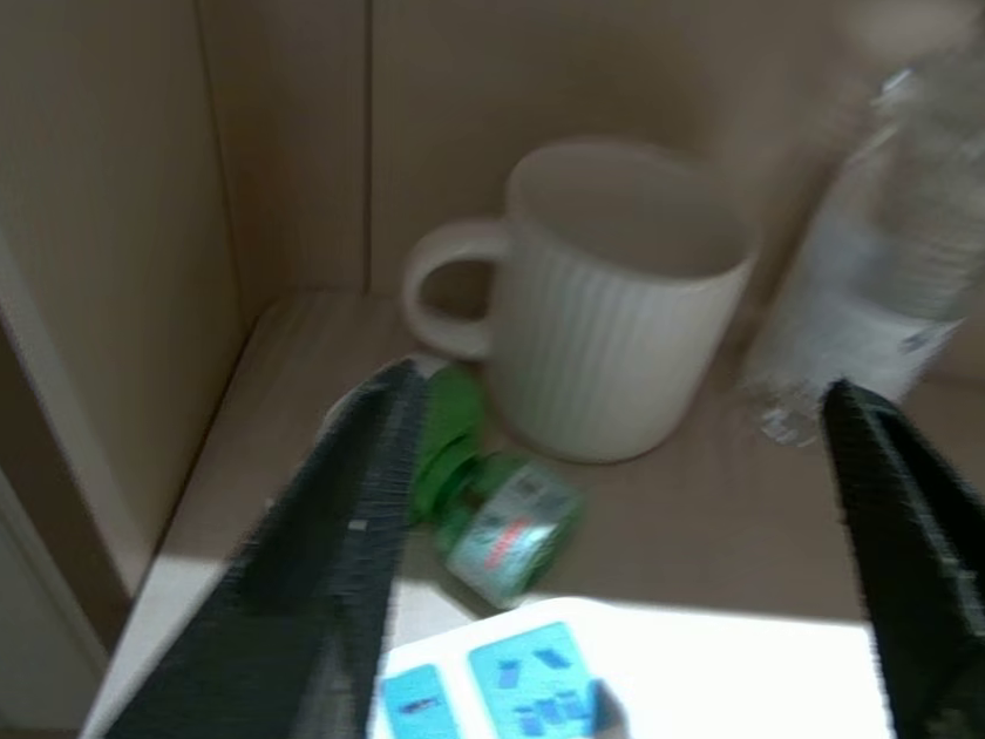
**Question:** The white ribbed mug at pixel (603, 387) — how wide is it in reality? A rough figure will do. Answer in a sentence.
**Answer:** Width-wise, the white ribbed mug at pixel (603, 387) comes in at 0.12 metres.

